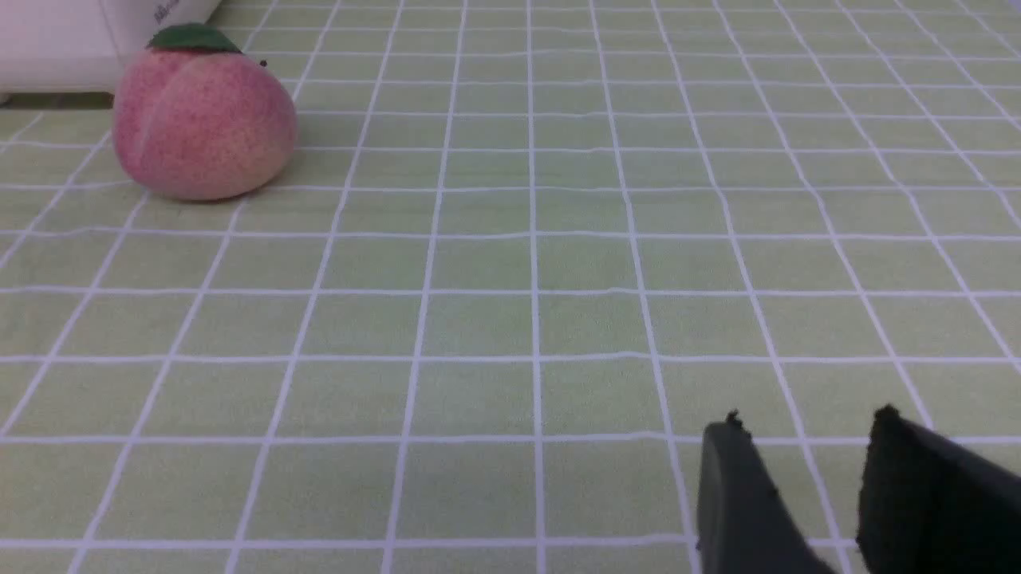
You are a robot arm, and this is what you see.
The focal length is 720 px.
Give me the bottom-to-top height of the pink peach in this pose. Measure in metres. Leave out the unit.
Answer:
0.072
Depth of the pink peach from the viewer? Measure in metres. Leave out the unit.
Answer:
0.316
